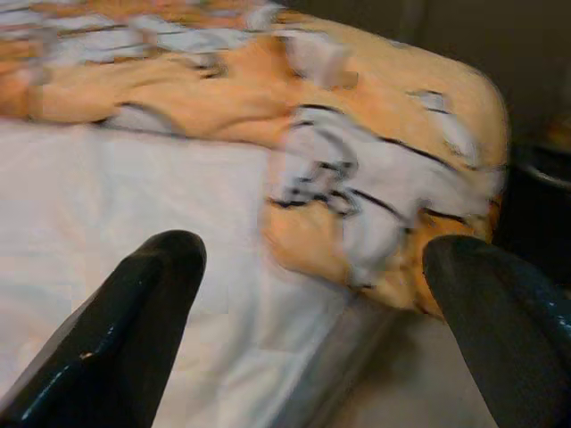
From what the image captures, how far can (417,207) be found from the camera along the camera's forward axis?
1.320ft

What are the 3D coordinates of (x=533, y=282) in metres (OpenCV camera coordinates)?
(0.047, 0.013, 0.070)

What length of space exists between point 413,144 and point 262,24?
0.511m

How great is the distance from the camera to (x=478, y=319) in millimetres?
79

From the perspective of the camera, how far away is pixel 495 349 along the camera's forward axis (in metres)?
0.073

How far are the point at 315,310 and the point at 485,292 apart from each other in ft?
0.903

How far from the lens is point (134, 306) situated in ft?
0.211

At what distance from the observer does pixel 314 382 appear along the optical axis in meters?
0.400

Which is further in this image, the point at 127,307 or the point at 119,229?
the point at 119,229

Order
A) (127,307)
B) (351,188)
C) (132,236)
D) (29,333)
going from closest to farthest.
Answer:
(127,307) → (29,333) → (132,236) → (351,188)

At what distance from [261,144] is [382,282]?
0.206 meters

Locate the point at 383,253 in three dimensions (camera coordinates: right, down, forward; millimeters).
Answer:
(98, 41, 378)

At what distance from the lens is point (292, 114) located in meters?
0.413

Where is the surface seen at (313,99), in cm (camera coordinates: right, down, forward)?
(2.9, -13.5, 42.6)

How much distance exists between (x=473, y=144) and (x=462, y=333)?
57.1 centimetres

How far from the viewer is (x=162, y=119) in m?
0.415

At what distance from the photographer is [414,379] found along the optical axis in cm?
86.2

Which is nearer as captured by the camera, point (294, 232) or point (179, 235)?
point (179, 235)

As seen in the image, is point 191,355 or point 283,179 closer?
point 191,355

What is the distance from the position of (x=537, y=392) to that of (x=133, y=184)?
368mm

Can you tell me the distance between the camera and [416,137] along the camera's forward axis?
1.352 feet

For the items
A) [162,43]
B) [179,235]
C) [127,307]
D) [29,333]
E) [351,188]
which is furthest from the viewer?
[162,43]
